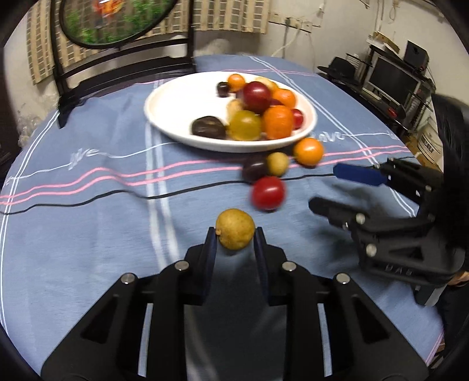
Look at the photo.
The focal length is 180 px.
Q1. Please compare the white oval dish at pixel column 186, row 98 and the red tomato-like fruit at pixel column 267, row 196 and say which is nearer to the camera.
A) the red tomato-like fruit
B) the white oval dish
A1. A) the red tomato-like fruit

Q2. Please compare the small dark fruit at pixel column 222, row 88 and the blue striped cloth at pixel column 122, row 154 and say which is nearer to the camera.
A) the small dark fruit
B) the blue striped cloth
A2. B) the blue striped cloth

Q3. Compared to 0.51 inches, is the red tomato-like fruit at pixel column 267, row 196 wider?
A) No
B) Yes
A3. B) Yes

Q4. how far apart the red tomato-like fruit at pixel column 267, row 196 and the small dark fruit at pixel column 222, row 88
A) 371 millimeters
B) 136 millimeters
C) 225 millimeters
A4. C) 225 millimeters

